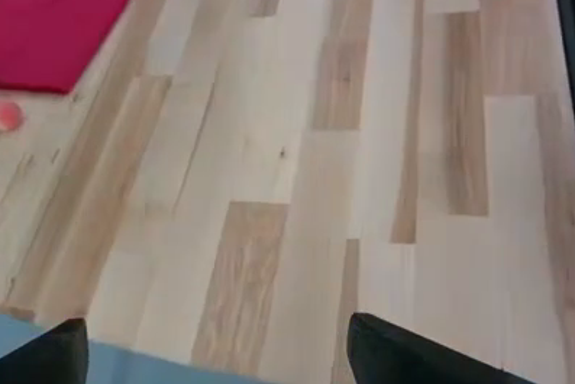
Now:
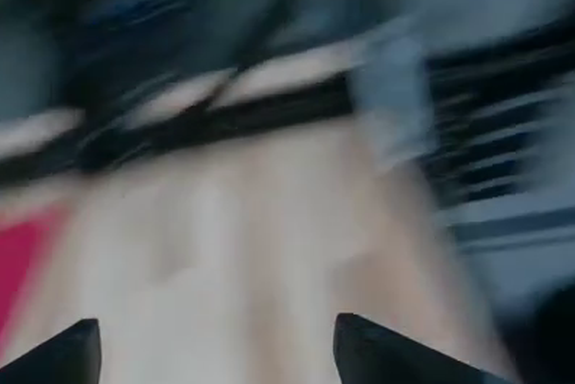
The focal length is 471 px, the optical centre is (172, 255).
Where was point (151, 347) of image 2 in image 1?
[172, 102]
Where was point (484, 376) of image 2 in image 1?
on the gripper
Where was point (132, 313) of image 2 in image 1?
[158, 73]
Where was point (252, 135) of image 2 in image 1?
out of view
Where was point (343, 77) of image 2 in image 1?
out of view
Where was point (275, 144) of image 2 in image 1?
out of view
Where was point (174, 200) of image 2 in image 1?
out of view
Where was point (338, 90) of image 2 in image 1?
out of view
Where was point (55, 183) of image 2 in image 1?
out of view
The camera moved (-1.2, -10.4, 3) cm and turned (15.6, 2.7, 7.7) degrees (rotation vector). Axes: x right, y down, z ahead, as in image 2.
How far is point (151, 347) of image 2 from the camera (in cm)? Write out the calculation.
Same point in image 1: (172, 102)
Lens distortion: small
Corrected for the turn = (172, 102) rotated by (-15.6, -2.7, -7.7) degrees = (139, 238)
Disparity in y = 238 - 347 = -109 px
Pixels from centre = 238 - 255 = -17 px
Depth = (focal length × move down - pixels from centre × move ahead) / disparity = (471 × (-10.4) - (-17) × 3) / (-109) = (-4898.4 - (-51)) / (-109) = -4847.4 / (-109) = 44.5 cm
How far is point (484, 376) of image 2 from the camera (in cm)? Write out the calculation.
Same point in image 1: it moves with the camera, so can't triangulate
Depth by eye ≈ 7.3 cm
